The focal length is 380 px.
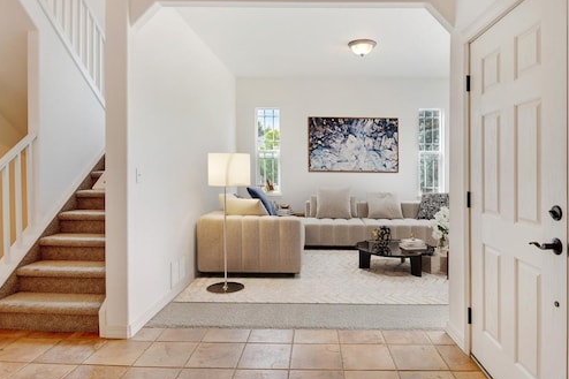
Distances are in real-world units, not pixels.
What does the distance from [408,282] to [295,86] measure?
13.2 feet

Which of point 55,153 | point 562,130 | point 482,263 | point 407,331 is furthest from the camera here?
point 55,153

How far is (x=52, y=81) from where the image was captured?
11.8ft

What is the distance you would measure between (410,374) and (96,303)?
7.33 feet

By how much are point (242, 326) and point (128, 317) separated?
2.64 feet

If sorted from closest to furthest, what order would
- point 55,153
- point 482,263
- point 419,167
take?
point 482,263 → point 55,153 → point 419,167

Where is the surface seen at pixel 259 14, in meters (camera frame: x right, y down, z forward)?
(-0.24, -1.76, 3.77)

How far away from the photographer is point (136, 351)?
2599 mm

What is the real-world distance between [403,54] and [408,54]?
0.06m

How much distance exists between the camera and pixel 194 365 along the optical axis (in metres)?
2.40

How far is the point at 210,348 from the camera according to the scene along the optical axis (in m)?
2.62

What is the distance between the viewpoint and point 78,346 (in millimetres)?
2709

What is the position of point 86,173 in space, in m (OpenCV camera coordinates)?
(-2.03, -0.18, 4.09)

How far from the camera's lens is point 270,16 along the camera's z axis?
3.82 metres

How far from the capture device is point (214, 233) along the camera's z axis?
4.29 meters

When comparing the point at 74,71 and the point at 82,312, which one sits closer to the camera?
the point at 82,312

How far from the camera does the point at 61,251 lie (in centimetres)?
346

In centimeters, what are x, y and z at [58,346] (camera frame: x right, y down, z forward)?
(-150, 104, 272)

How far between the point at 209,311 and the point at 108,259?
940 millimetres

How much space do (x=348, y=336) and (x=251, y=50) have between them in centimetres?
379

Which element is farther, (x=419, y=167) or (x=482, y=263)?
(x=419, y=167)

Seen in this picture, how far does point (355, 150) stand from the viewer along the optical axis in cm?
661
